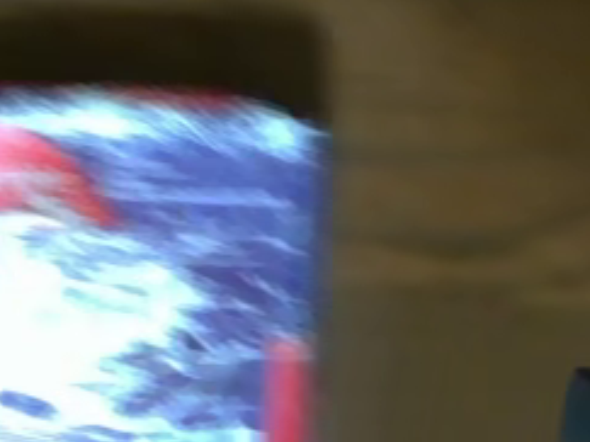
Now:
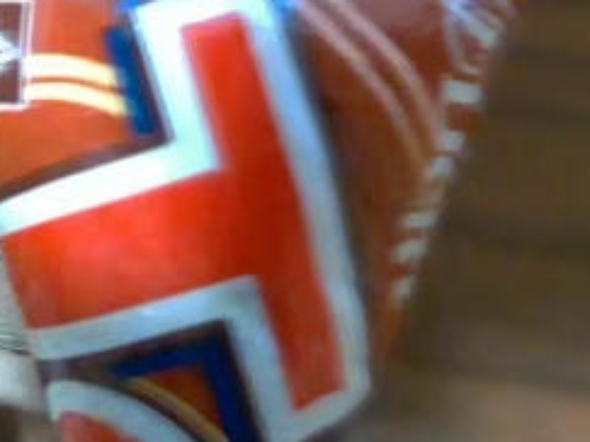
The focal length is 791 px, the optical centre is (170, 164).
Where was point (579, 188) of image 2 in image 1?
out of view
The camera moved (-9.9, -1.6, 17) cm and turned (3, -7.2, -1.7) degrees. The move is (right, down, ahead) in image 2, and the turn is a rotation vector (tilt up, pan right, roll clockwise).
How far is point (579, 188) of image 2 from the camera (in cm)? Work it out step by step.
In image 1: out of view, so can't triangulate
Estimated depth ≈ 10.0 cm
